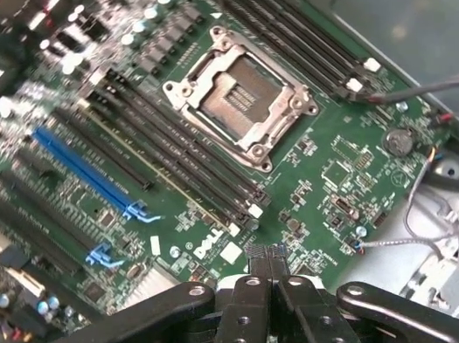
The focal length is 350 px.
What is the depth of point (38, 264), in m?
0.245
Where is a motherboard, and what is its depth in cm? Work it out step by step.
Pixel: (186, 128)
Edges: (59, 327), (314, 10)
Span in pixels = √((314 - 59)² + (327 - 10)²) = 407 px
Actual span ≈ 30.7 cm
Depth = focal length · actual span / span in pixels = 350 · 30.7 / 407 = 26.4 cm
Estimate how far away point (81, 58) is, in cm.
25.3
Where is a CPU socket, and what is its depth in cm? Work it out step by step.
Pixel: (237, 93)
Edges: (197, 62), (284, 133)
Span in pixels = √((284 - 197)² + (133 - 62)²) = 112 px
Actual span ≈ 8.4 cm
Depth = focal length · actual span / span in pixels = 350 · 8.4 / 112 = 26.2 cm
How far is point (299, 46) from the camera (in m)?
0.262
